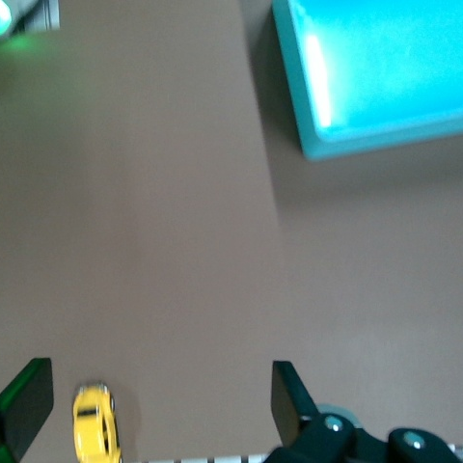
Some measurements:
In the photo, the yellow beetle car is found to the left of the gripper.
Moving straight along its axis, the tool tip reaches the level of the yellow beetle car after 236 mm.
As shown by the wrist cam, the gripper reaches the yellow beetle car in aim by moving down.
